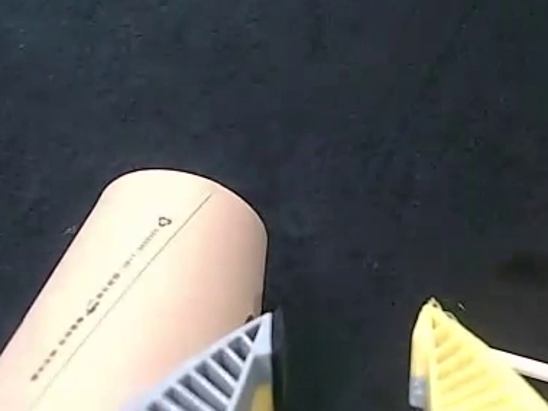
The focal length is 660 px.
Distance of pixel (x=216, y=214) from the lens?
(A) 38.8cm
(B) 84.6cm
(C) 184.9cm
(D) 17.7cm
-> (D) 17.7cm
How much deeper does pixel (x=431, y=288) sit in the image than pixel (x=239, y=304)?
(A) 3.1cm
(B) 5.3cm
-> (B) 5.3cm
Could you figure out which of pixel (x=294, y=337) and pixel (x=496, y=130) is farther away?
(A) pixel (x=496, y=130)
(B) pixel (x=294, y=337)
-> (A) pixel (x=496, y=130)
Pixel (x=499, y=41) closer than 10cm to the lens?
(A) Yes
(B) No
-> (B) No
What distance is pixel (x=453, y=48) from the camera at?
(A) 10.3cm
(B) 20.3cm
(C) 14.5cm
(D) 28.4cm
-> (D) 28.4cm
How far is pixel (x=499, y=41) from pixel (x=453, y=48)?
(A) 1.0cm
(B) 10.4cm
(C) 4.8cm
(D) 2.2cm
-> (D) 2.2cm
